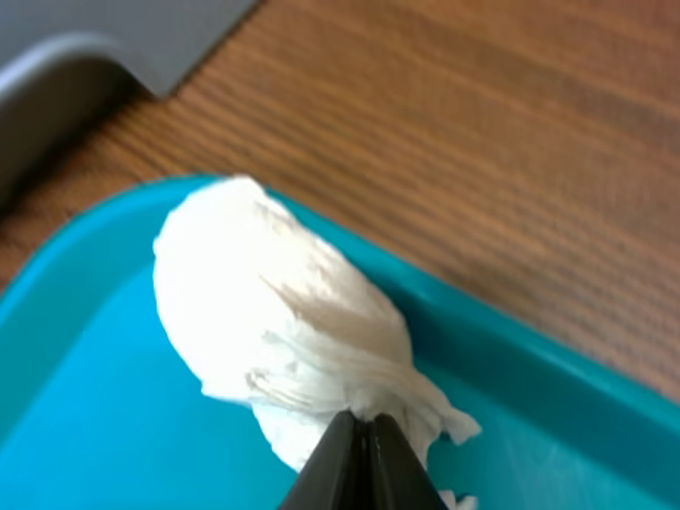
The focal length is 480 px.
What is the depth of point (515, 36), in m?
0.142
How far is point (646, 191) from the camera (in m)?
0.123
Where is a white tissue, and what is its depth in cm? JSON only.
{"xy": [289, 334], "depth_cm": 9.6}
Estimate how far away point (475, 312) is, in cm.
10.2
